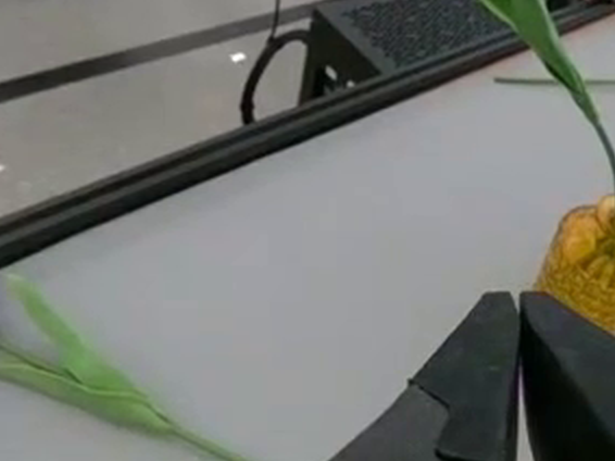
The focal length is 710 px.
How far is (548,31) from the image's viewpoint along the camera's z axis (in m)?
0.296

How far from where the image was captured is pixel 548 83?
65.4 cm

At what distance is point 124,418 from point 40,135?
148.6cm

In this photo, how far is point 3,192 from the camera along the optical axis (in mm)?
1604

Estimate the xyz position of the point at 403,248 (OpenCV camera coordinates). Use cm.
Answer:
(6.7, 1.3, 48.1)

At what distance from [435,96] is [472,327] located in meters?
0.542

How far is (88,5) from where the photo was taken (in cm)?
212.4

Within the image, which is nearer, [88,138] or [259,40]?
[88,138]

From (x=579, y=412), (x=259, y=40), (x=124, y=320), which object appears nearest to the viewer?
(x=579, y=412)

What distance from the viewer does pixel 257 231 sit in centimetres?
47.3

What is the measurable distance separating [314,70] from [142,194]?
2.798 feet

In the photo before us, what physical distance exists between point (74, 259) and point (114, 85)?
60.81 inches

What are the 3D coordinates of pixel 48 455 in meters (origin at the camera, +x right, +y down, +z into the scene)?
(-0.116, 0.103, 0.356)

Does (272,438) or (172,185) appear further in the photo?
(172,185)

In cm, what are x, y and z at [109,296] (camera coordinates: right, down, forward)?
(-10.7, 3.7, 42.4)

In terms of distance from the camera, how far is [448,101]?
23.85 inches

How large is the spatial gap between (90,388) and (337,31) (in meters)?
0.910

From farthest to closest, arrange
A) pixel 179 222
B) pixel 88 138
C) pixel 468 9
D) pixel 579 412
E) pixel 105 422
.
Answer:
1. pixel 88 138
2. pixel 468 9
3. pixel 179 222
4. pixel 105 422
5. pixel 579 412

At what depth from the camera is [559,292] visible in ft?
1.342

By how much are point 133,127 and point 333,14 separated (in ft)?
2.509

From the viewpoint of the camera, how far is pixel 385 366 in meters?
0.415

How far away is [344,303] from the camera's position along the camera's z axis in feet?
1.453

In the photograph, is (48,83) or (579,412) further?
(48,83)
